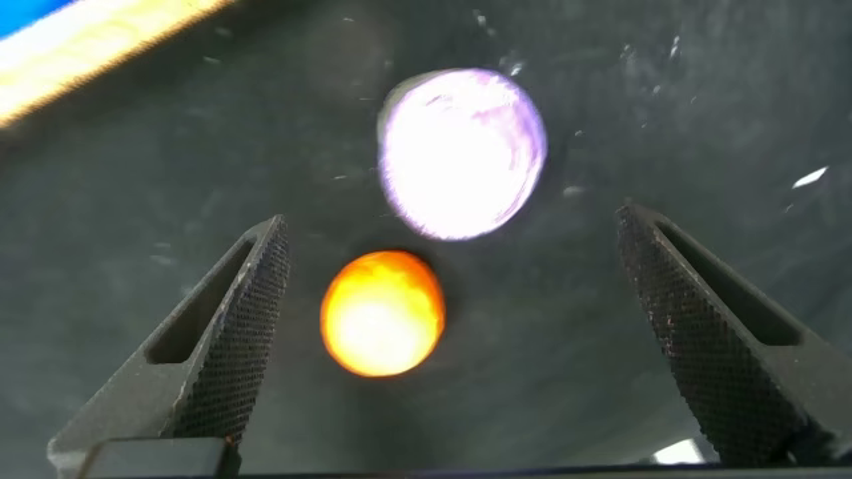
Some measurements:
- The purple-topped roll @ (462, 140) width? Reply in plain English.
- To fit around the purple-topped roll @ (462, 140), the fingers should spread 63 mm.
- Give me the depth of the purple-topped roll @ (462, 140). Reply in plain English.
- The purple-topped roll @ (462, 140) is at a depth of 158 mm.
